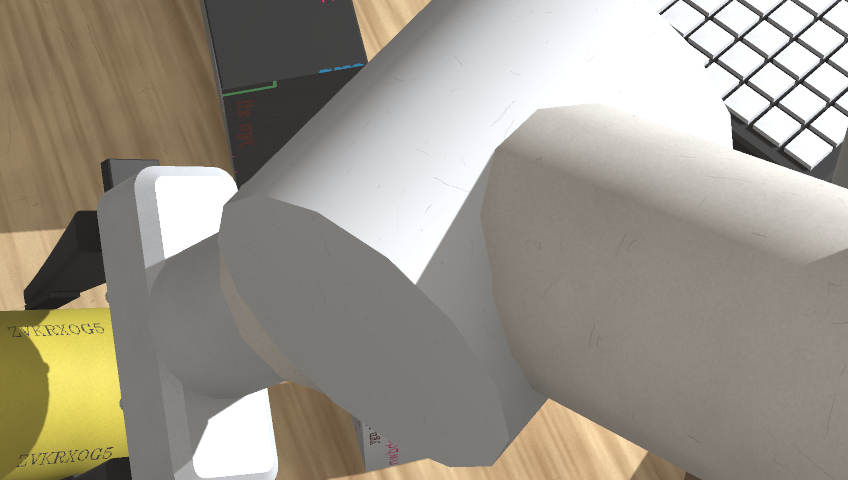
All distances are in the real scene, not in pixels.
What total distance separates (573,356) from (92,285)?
0.939 feet

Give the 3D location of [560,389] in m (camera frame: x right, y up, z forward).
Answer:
(0.030, -0.032, 0.398)

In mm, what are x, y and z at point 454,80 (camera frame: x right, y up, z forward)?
(7, 36, 419)

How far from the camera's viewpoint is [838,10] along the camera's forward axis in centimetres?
91.0

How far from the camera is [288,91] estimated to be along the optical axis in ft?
2.610

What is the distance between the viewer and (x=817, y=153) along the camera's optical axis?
2.823 ft

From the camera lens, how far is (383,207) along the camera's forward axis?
15.72 inches

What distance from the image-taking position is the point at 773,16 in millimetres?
908

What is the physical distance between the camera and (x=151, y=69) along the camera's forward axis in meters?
0.914

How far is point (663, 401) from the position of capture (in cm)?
36.5

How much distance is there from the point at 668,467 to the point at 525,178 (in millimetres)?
413

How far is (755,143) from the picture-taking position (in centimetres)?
86.8

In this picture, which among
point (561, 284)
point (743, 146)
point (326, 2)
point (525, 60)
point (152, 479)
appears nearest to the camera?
point (561, 284)

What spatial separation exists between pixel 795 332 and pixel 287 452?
1.570 feet

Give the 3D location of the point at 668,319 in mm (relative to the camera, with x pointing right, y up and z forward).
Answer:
(48, -16, 360)

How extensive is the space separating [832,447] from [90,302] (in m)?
0.556

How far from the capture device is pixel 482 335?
1.307 feet

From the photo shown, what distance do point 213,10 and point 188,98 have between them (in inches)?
4.03

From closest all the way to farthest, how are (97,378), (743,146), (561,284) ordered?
1. (561,284)
2. (97,378)
3. (743,146)

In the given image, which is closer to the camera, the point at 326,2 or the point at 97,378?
the point at 97,378

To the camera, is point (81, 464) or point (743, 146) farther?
point (743, 146)

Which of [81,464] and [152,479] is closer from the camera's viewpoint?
[152,479]

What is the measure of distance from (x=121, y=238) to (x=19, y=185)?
0.331m
